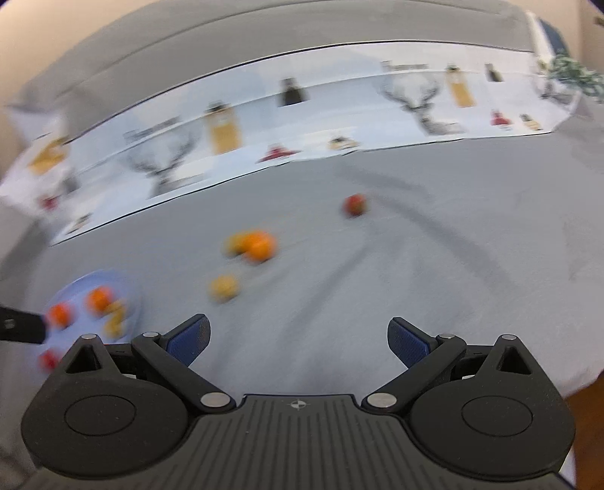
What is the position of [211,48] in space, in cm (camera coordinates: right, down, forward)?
(-19.1, -44.3, 47.3)

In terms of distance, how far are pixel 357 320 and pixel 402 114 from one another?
1.773 ft

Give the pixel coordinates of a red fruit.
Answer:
(48, 361)

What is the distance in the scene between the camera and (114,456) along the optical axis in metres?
0.033

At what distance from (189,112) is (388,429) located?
655mm

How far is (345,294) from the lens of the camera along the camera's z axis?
0.926 feet

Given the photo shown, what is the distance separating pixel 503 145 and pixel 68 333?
891 mm

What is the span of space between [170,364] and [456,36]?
898 millimetres

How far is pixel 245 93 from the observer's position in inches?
21.22

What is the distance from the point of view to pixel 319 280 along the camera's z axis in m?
0.303

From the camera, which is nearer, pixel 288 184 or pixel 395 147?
pixel 288 184

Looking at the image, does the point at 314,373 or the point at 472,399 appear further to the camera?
the point at 314,373

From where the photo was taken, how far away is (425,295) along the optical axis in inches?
10.38

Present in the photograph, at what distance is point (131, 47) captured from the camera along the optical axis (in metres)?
0.425

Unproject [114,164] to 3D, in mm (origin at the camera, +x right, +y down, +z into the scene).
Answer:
(-447, -210, 548)

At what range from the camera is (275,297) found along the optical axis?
29.7cm

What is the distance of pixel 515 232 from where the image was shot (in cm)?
30.1

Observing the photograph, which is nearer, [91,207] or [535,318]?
[535,318]
